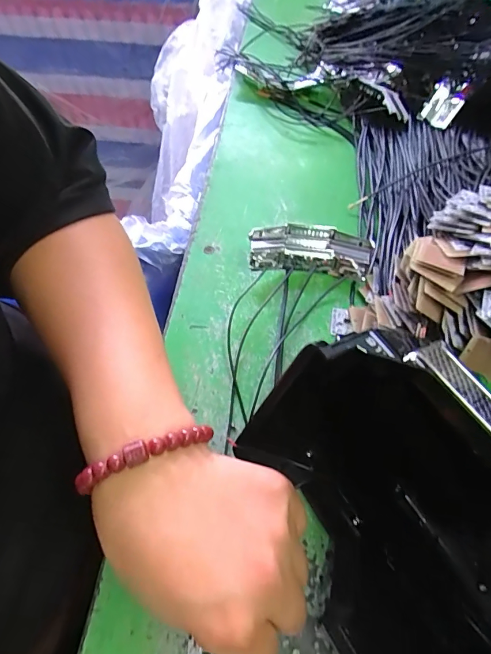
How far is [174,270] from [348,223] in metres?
0.171

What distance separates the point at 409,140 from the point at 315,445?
13.59 inches

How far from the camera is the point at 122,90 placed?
919 millimetres

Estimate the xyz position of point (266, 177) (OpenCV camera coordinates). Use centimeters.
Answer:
(2.1, -15.2, 41.3)

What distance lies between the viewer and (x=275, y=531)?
0.177 metres

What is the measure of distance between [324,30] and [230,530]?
0.575 metres

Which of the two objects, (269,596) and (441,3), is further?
(441,3)

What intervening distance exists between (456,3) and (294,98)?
0.177m

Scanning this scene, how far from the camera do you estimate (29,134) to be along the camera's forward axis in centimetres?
22.5

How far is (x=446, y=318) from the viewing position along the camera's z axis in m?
0.285

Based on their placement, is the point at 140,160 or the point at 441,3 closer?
the point at 441,3

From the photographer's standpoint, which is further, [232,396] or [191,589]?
[232,396]

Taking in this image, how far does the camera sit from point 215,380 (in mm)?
294

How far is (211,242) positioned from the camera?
14.30 inches

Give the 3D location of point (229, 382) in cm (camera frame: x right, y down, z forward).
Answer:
(-1.1, 4.0, 29.2)

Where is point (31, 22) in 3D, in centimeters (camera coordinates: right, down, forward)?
(-42.6, -60.8, 81.1)

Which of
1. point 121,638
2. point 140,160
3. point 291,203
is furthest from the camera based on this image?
point 140,160

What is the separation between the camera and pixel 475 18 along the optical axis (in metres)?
0.408

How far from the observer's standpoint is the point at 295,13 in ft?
2.041

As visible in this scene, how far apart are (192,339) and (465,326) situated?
194 mm

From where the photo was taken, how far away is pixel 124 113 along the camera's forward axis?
968 millimetres

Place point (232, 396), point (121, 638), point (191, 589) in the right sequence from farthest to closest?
1. point (232, 396)
2. point (121, 638)
3. point (191, 589)

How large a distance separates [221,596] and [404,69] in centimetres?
52.2
